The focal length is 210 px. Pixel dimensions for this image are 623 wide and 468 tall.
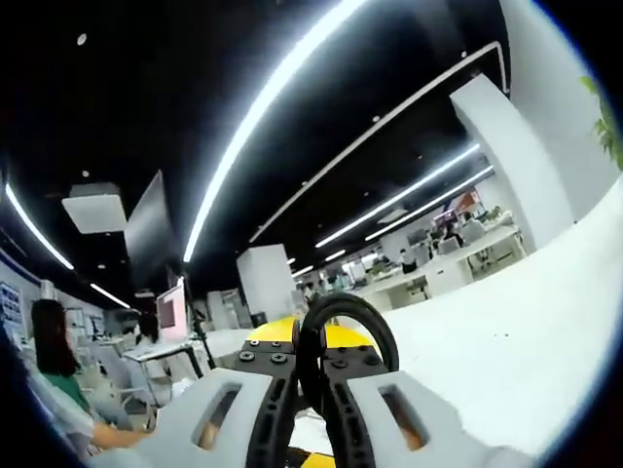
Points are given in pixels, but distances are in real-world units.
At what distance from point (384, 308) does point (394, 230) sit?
278.1 centimetres

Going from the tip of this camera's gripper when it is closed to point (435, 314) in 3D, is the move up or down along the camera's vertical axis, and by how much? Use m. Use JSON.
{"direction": "down", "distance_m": 0.255}

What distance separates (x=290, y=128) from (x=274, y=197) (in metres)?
1.51

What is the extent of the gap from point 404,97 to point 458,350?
286.9 centimetres

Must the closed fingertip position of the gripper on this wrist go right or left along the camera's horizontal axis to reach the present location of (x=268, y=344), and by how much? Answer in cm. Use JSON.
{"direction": "left", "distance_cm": 3.1}

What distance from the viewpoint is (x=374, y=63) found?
160.8 cm

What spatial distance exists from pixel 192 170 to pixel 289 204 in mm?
1973

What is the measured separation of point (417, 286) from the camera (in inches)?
103.50

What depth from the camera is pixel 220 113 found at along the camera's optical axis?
5.827ft

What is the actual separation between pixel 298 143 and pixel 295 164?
0.41 metres

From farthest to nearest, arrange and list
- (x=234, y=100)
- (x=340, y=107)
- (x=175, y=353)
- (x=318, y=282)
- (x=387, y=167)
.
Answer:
(x=318, y=282) → (x=387, y=167) → (x=340, y=107) → (x=234, y=100) → (x=175, y=353)

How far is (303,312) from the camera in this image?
353.7 centimetres

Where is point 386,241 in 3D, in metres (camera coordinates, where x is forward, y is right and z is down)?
(4.945, 1.943, 0.213)

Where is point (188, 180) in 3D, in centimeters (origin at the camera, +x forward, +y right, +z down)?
(249.9, -173.3, -74.1)

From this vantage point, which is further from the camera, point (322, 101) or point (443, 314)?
point (322, 101)

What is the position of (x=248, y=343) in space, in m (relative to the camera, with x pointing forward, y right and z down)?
(0.084, -0.029, 0.052)

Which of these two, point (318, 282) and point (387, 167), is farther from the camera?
point (318, 282)

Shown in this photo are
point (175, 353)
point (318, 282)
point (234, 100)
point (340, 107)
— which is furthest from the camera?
point (318, 282)

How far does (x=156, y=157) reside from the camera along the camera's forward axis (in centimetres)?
189.3

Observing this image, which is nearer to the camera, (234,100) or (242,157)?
(234,100)

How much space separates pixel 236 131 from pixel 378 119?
1815 millimetres

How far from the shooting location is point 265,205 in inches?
148.62

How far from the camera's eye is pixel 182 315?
0.68 meters

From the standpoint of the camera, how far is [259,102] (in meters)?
1.56

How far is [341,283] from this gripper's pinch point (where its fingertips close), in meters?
4.58

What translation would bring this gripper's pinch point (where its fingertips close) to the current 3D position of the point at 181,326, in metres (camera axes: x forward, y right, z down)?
(0.533, -0.539, 0.328)

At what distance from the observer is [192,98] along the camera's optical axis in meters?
1.47
